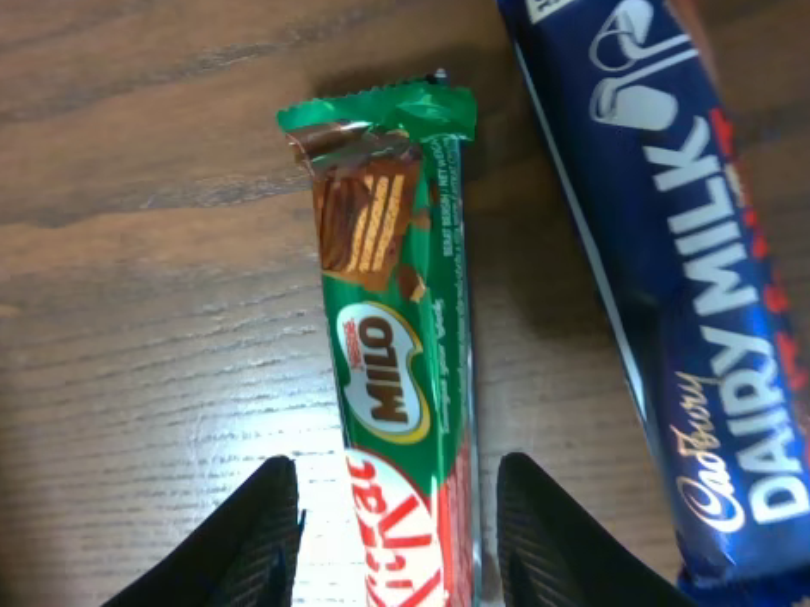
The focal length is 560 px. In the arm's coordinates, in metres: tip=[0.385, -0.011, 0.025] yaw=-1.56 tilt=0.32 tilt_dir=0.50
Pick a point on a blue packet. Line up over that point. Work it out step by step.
Blue packet: pixel (776, 544)
Where the gripper would land: (398, 472)
Error right in the picture ≈ 0.070 m
Error up in the picture ≈ -0.013 m
Picture right, in the arm's axes = (cos(yaw), sin(yaw)) = (cos(-1.56), sin(-1.56)) = (0.011, -1.000)
Picture up, in the arm's axes = (-sin(yaw), cos(yaw)) = (1.000, 0.011)
Move = error right · picture right + error up · picture up = 0.070 · (0.011, -1.000) + (-0.013) · (1.000, 0.011) = (-0.012, -0.070) m
Goal = tip + move = (0.385, -0.011) + (-0.012, -0.070) = (0.373, -0.081) m
Distance to move = √((-0.012)² + (-0.070)²) = 0.071 m
Lined up to begin with (within 0.02 m)? 0.071 ≥ 0.02, so no
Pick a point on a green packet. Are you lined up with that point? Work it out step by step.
Green packet: pixel (374, 140)
Where the gripper would land: (398, 472)
Error right in the picture ≈ -0.005 m
Error up in the picture ≈ 0.061 m
Picture right, in the arm's axes = (cos(yaw), sin(yaw)) = (cos(-1.56), sin(-1.56)) = (0.011, -1.000)
Picture up, in the arm's axes = (-sin(yaw), cos(yaw)) = (1.000, 0.011)
Move = error right · picture right + error up · picture up = -0.005 · (0.011, -1.000) + 0.061 · (1.000, 0.011) = (0.061, 0.006) m
Goal = tip + move = (0.385, -0.011) + (0.061, 0.006) = (0.446, -0.005) m
Distance to move = √(0.061² + 0.006²) = 0.061 m
Lined up (within 0.02 m)? 0.061 ≥ 0.02, so no
